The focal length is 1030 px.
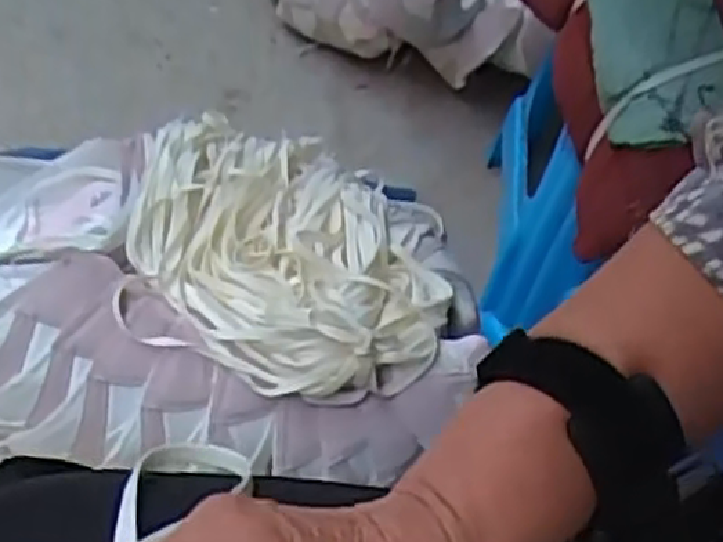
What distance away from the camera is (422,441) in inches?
28.52

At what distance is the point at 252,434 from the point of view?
2.327 ft

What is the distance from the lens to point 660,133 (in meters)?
0.731

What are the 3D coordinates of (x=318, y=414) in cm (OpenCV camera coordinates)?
(-3.0, 9.9, 71.1)

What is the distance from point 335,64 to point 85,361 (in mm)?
611

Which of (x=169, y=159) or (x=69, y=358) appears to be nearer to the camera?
(x=69, y=358)

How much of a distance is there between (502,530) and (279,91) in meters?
0.925

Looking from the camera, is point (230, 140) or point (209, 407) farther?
point (230, 140)

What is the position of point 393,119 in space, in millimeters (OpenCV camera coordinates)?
(36, -170, 1156)

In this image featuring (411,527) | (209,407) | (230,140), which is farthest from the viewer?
(230,140)

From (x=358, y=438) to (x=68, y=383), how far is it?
0.205 meters

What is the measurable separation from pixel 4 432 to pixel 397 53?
650mm

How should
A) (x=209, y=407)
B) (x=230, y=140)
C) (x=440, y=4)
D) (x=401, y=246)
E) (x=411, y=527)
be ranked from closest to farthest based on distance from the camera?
(x=411, y=527), (x=209, y=407), (x=401, y=246), (x=230, y=140), (x=440, y=4)

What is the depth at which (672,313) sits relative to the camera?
12.96 inches

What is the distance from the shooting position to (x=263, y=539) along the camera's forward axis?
280mm

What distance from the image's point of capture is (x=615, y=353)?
0.327 m

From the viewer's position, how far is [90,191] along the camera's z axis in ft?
3.132

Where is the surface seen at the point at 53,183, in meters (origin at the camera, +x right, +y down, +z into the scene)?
(-0.292, -0.083, 0.983)

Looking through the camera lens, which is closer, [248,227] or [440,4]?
[248,227]

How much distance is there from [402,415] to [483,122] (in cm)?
53.0

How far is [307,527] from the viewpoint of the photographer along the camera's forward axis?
290mm

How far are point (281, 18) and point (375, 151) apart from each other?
0.236 m

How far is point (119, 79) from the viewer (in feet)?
4.090
